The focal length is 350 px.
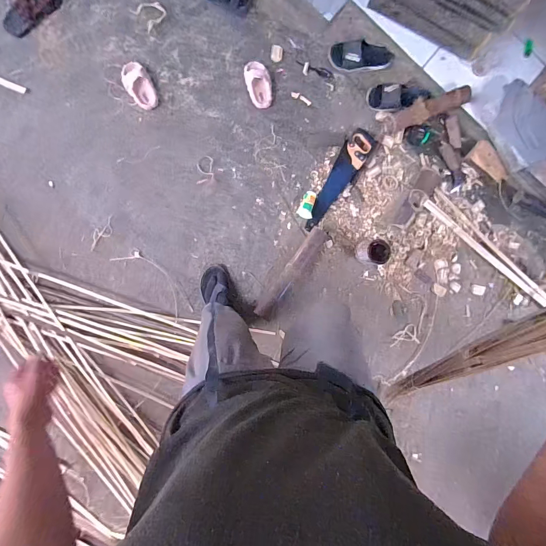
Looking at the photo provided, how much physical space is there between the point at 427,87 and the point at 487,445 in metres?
1.576

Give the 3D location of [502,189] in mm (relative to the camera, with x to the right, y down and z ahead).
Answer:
(1029, -373, 1566)

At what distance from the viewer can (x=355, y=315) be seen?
152.7cm

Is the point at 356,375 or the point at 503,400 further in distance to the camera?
the point at 503,400

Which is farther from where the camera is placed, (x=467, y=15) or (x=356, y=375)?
(x=467, y=15)

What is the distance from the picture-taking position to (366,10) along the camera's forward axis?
1.433 m

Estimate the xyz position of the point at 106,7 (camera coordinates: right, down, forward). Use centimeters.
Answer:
(-65.0, -103.6, 136.2)

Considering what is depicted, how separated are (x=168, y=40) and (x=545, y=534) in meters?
1.738

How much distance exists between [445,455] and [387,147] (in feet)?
4.511

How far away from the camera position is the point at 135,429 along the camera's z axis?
53.80 inches

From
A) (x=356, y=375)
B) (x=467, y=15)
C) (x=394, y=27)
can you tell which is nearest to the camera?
(x=356, y=375)

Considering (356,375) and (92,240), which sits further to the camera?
(92,240)

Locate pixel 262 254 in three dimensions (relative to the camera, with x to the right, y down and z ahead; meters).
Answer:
(-0.045, -0.078, 1.466)

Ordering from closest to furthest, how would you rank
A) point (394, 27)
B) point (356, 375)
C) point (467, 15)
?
point (356, 375) → point (467, 15) → point (394, 27)

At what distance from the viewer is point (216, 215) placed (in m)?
1.448

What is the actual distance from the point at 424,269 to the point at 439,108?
0.686 metres

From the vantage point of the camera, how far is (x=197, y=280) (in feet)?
4.708

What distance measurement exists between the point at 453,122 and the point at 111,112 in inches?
55.87

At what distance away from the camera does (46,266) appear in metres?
1.330

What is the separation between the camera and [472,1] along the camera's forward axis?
1255 mm

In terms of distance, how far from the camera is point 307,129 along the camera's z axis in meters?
1.479

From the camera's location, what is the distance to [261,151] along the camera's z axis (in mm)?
1461

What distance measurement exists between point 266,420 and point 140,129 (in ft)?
4.447
